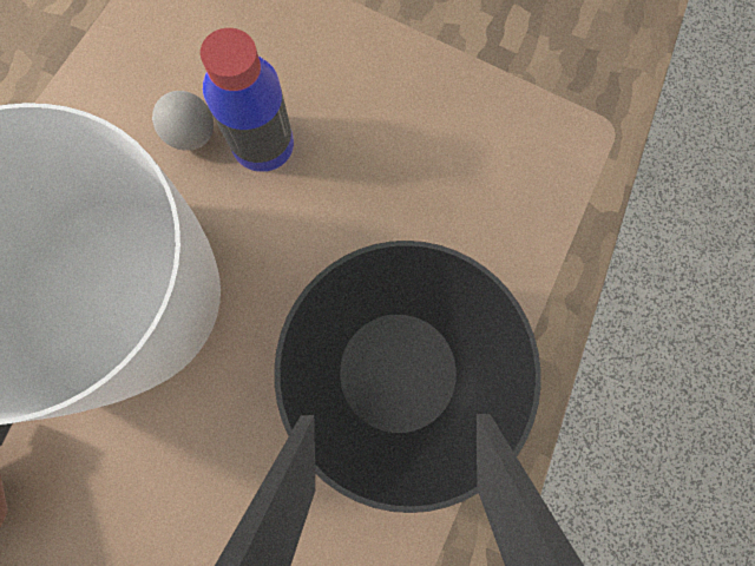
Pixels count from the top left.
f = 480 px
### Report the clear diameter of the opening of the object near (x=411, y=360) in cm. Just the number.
14.0

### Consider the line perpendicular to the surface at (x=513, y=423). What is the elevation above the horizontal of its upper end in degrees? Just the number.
9

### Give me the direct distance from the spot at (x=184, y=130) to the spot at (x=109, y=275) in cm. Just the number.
11.0

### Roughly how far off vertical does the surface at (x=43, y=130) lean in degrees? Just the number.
2

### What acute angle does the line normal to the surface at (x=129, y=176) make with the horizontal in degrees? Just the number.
7

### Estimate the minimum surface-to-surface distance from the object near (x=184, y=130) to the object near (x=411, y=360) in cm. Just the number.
14.0

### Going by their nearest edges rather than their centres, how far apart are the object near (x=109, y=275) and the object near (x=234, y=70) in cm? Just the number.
4.8

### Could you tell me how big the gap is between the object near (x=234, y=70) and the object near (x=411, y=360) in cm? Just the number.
9.9

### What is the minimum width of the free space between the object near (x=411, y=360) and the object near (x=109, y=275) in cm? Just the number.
4.7

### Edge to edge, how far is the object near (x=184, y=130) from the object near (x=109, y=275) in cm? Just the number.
3.7

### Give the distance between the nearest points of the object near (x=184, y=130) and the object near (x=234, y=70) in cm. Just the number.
0.9

